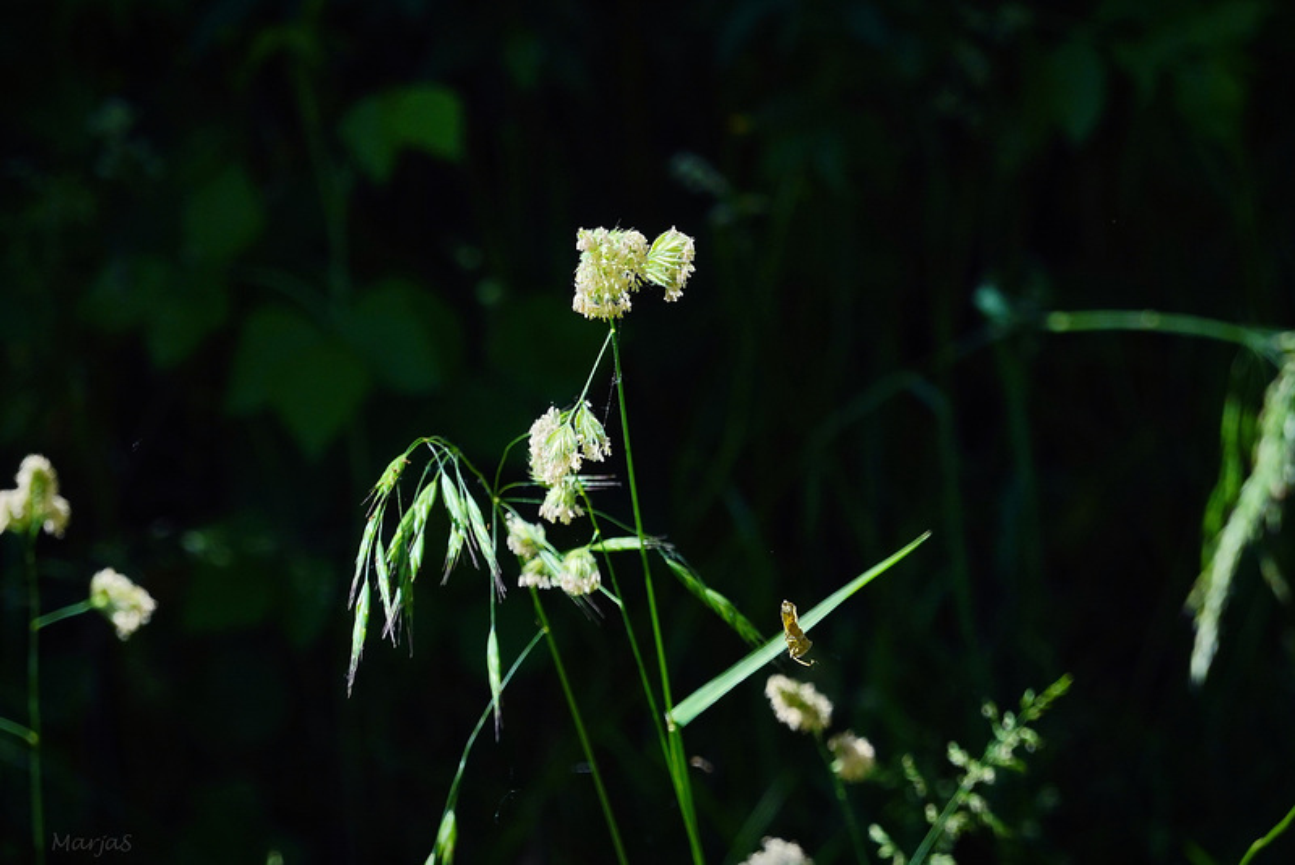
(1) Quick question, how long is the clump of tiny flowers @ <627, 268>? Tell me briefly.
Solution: 2.8 cm, roughly.
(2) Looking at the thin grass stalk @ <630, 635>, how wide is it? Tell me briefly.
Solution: 0.2 cm
